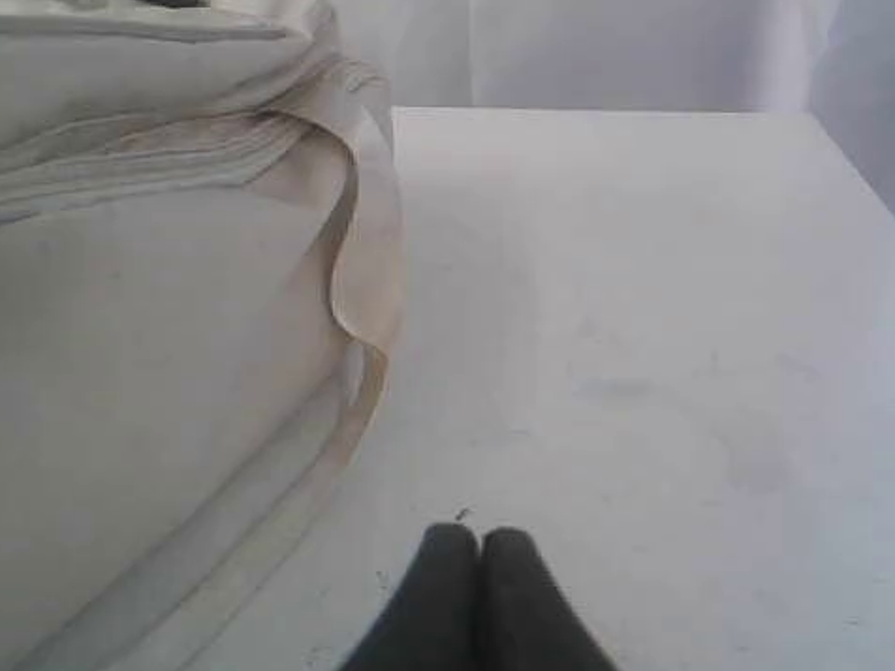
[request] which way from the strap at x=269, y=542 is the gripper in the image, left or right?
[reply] right
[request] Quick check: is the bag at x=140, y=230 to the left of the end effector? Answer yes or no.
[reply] Yes
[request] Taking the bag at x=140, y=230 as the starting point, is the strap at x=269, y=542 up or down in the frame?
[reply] down
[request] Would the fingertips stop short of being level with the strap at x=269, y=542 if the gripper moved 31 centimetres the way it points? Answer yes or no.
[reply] No
